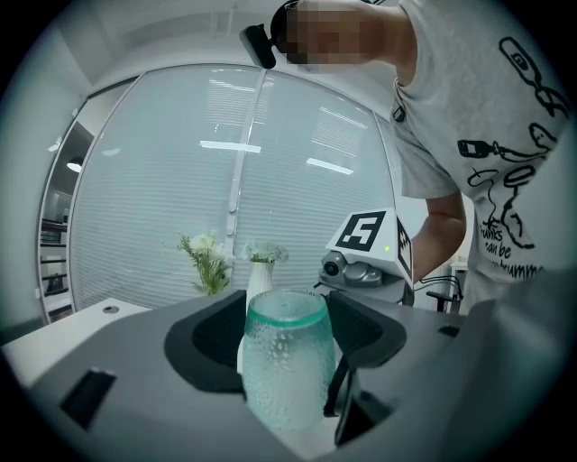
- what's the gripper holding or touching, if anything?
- it seems to have a teal-tinted textured glass between its jaws.
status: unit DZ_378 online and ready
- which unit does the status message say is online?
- DZ_378
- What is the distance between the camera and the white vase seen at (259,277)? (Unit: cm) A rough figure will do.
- 36 centimetres
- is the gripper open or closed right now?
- its jaws are partly open, with space between them taken up by an object.
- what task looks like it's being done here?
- it looks like a textured glass is being handled with a gripper near some flowers.
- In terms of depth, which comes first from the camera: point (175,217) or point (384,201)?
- Point (175,217)
